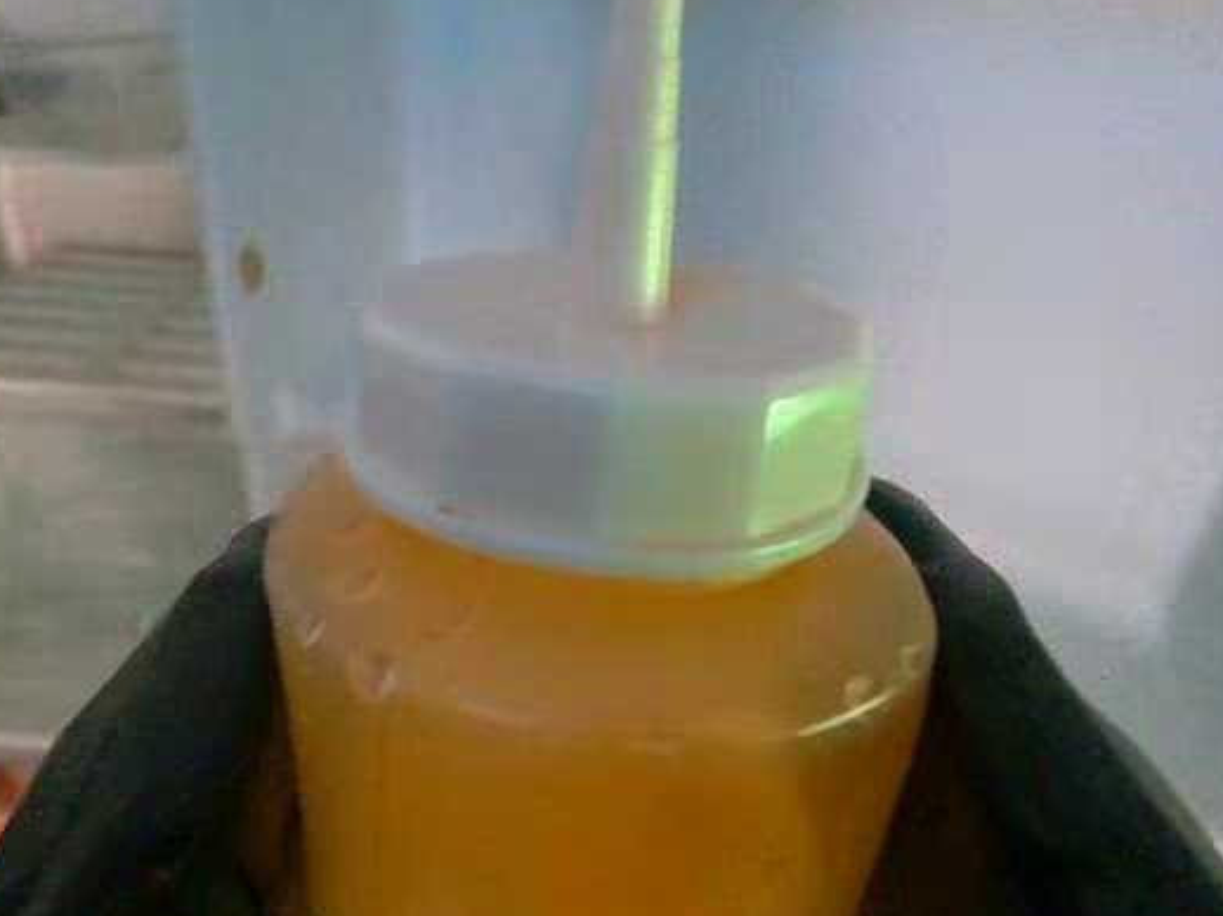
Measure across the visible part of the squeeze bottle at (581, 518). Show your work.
Physical size ≈ 4.3 cm
Edge pixels: (271, 550), (865, 490)
Size in the image = sqrt((865 - 271)^2 + (550 - 490)^2) = 597 px
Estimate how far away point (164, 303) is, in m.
0.711
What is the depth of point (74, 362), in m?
0.623
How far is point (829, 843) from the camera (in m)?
0.062
